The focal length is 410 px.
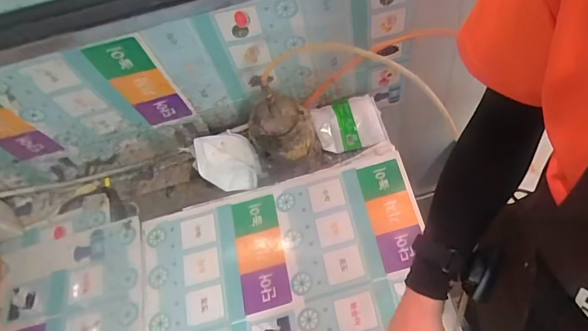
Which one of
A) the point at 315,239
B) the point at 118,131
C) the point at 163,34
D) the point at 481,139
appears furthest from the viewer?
the point at 118,131

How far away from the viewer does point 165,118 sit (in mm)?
874

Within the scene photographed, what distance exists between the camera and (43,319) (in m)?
0.838

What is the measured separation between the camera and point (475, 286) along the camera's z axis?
1.534 feet

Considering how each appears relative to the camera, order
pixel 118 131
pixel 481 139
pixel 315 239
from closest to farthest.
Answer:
pixel 481 139, pixel 315 239, pixel 118 131

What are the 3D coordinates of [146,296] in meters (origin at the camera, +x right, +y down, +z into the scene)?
(-0.261, 0.239, 0.811)

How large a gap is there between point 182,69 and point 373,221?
446 mm

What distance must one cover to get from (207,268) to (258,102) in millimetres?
337

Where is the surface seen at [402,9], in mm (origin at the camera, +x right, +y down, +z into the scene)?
(203, -288, 724)

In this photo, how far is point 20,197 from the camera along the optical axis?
97.5 cm

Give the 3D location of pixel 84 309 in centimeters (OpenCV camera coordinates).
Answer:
(-36.9, 26.0, 82.0)

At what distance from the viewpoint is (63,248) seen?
0.883 meters

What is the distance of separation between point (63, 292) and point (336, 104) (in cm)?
63.8

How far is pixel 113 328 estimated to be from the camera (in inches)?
31.50

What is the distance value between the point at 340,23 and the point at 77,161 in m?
0.608

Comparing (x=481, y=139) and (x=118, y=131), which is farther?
(x=118, y=131)

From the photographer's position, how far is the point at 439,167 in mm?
1265

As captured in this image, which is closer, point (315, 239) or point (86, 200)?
point (315, 239)

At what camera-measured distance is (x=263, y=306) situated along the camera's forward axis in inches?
29.72

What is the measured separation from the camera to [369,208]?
2.572 feet

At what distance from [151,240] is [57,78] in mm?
326

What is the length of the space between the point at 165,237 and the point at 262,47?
1.351 ft

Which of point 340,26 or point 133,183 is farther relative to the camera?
point 133,183
